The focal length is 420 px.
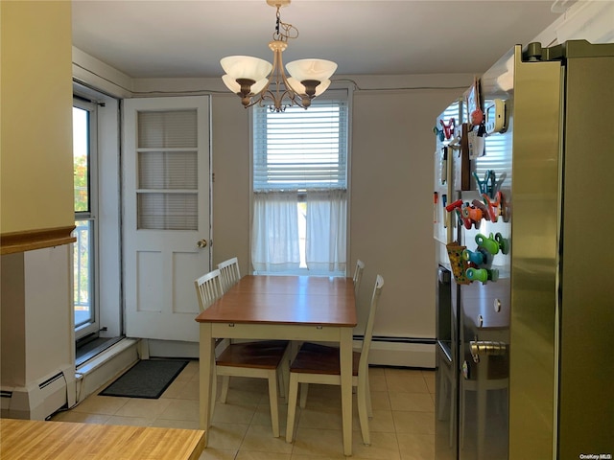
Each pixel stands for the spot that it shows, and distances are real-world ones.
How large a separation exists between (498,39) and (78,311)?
361 centimetres

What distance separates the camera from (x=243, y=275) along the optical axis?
3.52 meters

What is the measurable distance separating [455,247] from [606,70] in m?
0.61

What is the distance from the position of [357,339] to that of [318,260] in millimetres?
721

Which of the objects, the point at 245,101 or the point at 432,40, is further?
the point at 432,40

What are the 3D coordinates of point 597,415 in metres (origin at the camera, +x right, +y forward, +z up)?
(0.74, 1.08, -0.47)

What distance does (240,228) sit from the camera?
3.52m

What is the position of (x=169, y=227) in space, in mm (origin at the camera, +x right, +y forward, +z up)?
(-1120, 3451, 20)

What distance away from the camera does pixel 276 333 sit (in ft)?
7.17

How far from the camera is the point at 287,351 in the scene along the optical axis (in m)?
2.75

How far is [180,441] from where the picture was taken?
95cm

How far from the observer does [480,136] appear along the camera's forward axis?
1.27 meters

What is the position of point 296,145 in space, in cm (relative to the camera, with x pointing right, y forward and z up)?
(-8, 346, 69)

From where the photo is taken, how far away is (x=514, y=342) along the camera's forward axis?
1090 millimetres

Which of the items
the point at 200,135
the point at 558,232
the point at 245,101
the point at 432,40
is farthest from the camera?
the point at 200,135

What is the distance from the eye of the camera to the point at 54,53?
30.9 inches

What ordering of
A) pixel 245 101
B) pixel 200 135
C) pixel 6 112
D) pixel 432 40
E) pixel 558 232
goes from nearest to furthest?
pixel 6 112
pixel 558 232
pixel 245 101
pixel 432 40
pixel 200 135

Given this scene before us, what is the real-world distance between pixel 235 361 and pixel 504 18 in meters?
2.42

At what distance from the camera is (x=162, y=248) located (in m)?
3.40

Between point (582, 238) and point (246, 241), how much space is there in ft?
8.96

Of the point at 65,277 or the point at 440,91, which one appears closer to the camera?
the point at 65,277

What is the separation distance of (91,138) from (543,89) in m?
3.28

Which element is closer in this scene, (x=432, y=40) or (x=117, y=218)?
(x=432, y=40)
